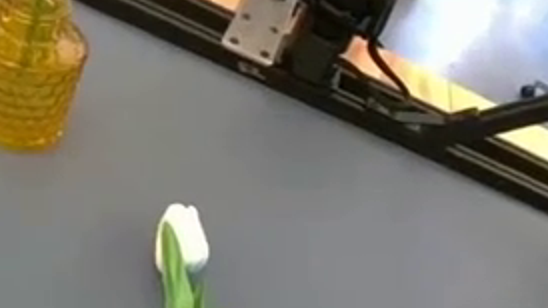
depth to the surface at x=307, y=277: 46.2 centimetres
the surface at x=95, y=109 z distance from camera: 51.3 centimetres
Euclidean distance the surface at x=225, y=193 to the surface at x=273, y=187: 4.5 centimetres
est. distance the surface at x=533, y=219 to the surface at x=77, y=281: 45.8 centimetres
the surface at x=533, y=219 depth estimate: 64.1 centimetres
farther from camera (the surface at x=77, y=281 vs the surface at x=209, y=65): the surface at x=209, y=65
